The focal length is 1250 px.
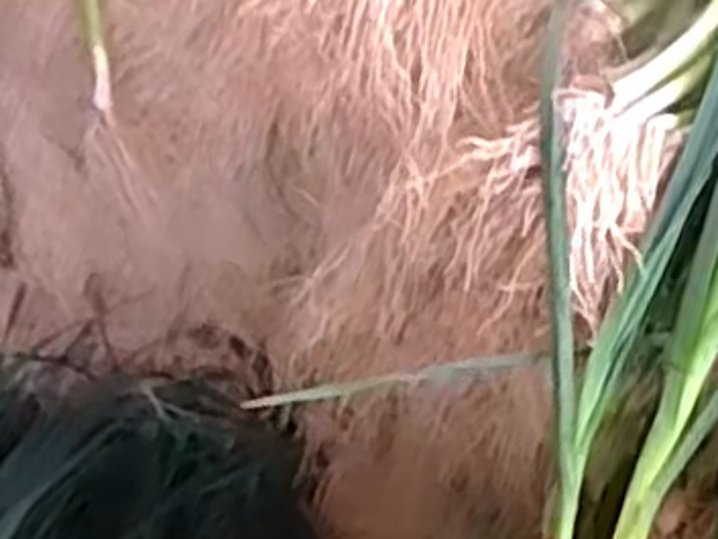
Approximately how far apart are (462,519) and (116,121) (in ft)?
1.046

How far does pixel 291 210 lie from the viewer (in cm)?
71.3

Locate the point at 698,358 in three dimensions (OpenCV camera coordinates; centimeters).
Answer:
(14.9, 3.9, 53.5)

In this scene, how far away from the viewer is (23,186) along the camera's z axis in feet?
3.035

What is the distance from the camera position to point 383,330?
64.2 cm

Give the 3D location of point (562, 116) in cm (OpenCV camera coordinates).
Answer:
(9.6, -7.2, 57.9)

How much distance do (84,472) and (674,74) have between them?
22.01 inches

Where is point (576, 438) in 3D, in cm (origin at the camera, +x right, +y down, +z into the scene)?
(9.2, 7.1, 52.4)

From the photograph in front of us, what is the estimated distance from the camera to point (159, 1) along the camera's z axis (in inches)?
28.35

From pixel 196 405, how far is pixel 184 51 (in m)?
0.354

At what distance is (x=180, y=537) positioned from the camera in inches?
37.83

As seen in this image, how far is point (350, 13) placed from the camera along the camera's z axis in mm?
593

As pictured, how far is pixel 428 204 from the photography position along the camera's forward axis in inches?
23.68

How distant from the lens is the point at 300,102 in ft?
2.123

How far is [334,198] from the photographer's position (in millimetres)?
646

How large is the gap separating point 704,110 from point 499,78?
10.3cm

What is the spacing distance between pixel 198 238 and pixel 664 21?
326mm
